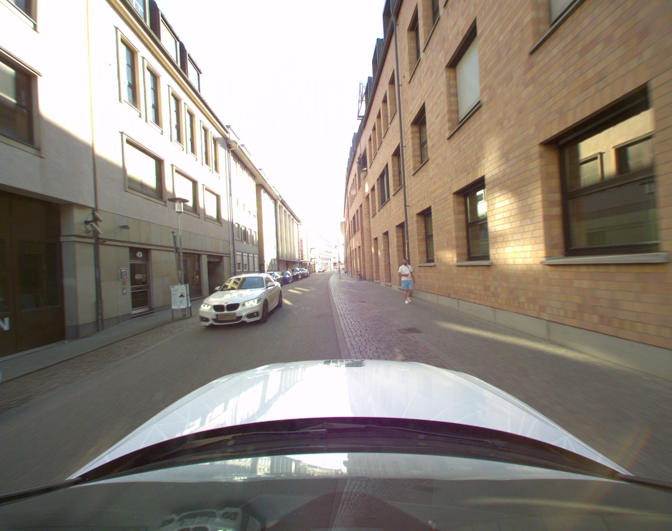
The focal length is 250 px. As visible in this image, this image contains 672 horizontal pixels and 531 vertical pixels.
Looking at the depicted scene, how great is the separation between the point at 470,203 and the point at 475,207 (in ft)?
0.60

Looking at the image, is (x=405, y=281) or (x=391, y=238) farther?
(x=391, y=238)

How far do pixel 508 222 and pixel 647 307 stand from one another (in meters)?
2.64

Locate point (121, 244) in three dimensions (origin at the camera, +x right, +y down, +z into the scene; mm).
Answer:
(-8192, -704, 9415)

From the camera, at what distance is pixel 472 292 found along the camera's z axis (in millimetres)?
6780

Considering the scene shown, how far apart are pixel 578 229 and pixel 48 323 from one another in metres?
13.2

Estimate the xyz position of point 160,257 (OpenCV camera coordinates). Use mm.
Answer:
(-8306, -311, 11589)

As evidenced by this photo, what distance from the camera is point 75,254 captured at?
778 centimetres

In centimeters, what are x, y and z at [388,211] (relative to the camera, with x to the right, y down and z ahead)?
(279, -303, 1472)

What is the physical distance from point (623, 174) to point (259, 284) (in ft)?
30.5

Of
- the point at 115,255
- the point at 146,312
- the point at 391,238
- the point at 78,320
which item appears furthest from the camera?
the point at 391,238

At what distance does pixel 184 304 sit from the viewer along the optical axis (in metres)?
9.30

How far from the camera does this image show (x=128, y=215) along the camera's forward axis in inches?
389

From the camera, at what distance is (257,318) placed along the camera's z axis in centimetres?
711

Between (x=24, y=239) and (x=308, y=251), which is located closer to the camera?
(x=24, y=239)

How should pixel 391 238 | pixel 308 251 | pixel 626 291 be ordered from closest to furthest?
pixel 626 291
pixel 391 238
pixel 308 251

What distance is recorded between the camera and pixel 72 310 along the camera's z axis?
7.74 m

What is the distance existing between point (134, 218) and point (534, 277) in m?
13.4

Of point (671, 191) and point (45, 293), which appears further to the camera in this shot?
point (45, 293)

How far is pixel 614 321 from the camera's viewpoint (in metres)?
3.46

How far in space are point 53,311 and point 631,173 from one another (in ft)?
43.6

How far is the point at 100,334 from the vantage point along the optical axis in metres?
7.90

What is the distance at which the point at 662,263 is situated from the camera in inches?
116
